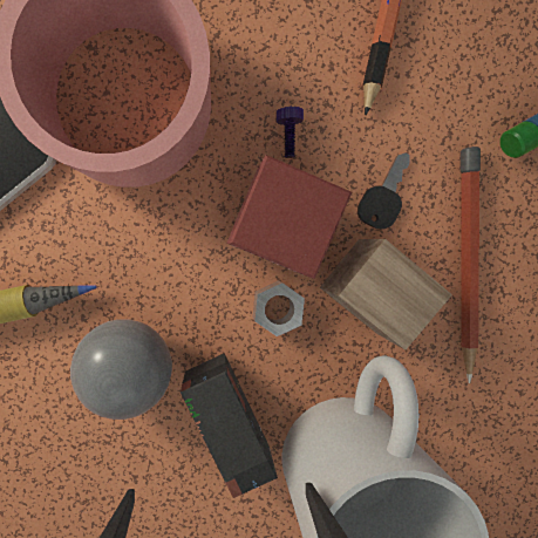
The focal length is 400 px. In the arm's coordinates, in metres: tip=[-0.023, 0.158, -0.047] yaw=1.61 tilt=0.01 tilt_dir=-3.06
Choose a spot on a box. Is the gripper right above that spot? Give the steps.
Box: at (227, 426)
Where the gripper would land: (219, 451)
Gap right in the image ≈ 0.005 m
Gap up in the image ≈ 0.013 m
Image right, in the arm's axes = (cos(yaw), sin(yaw)) = (cos(1.61), sin(1.61)) = (-0.039, 0.999)
Image up, in the arm's axes = (-sin(yaw), cos(yaw)) = (-0.999, -0.039)
Move = gap right × image right + gap up × image up = 0.005 × (-0.039, 0.999) + 0.013 × (-0.999, -0.039) = (-0.013, 0.004) m
New position = tip + move = (-0.023, 0.158) + (-0.013, 0.004) = (-0.036, 0.162) m
Length of the move = √((-0.013)² + 0.004²) = 0.014 m
Lined up (within 0.02 m)? 0.014 < 0.02, so yes
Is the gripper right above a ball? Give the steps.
Ball: at (121, 369)
Where the gripper would land: (219, 451)
Gap right in the image ≈ -0.043 m
Gap up in the image ≈ 0.049 m
Image right, in the arm's axes = (cos(yaw), sin(yaw)) = (cos(1.61), sin(1.61)) = (-0.039, 0.999)
Image up, in the arm's axes = (-sin(yaw), cos(yaw)) = (-0.999, -0.039)
Move = gap right × image right + gap up × image up = -0.043 × (-0.039, 0.999) + 0.049 × (-0.999, -0.039) = (-0.047, -0.045) m
New position = tip + move = (-0.023, 0.158) + (-0.047, -0.045) = (-0.070, 0.113) m
Length of the move = √((-0.047)² + (-0.045)²) = 0.065 m
Lined up (within 0.02 m)? 0.065 ≥ 0.02, so no
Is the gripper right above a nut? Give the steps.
Nut: at (283, 322)
Where the gripper would land: (219, 451)
Gap right in the image ≈ 0.036 m
Gap up in the image ≈ 0.061 m
Image right, in the arm's axes = (cos(yaw), sin(yaw)) = (cos(1.61), sin(1.61)) = (-0.039, 0.999)
Image up, in the arm's axes = (-sin(yaw), cos(yaw)) = (-0.999, -0.039)
Move = gap right × image right + gap up × image up = 0.036 × (-0.039, 0.999) + 0.061 × (-0.999, -0.039) = (-0.062, 0.034) m
New position = tip + move = (-0.023, 0.158) + (-0.062, 0.034) = (-0.085, 0.192) m
Length of the move = √((-0.062)² + 0.034²) = 0.071 m
Lined up (within 0.02 m)? 0.071 ≥ 0.02, so no
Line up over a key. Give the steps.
Key: at (383, 197)
Where the gripper would land: (219, 451)
Gap right in the image ≈ 0.094 m
Gap up in the image ≈ 0.128 m
Image right, in the arm's axes = (cos(yaw), sin(yaw)) = (cos(1.61), sin(1.61)) = (-0.039, 0.999)
Image up, in the arm's axes = (-sin(yaw), cos(yaw)) = (-0.999, -0.039)
Move = gap right × image right + gap up × image up = 0.094 × (-0.039, 0.999) + 0.128 × (-0.999, -0.039) = (-0.132, 0.089) m
New position = tip + move = (-0.023, 0.158) + (-0.132, 0.089) = (-0.155, 0.247) m
Length of the move = √((-0.132)² + 0.089²) = 0.159 m
Already lined up (within 0.02 m)? 0.159 ≥ 0.02, so no
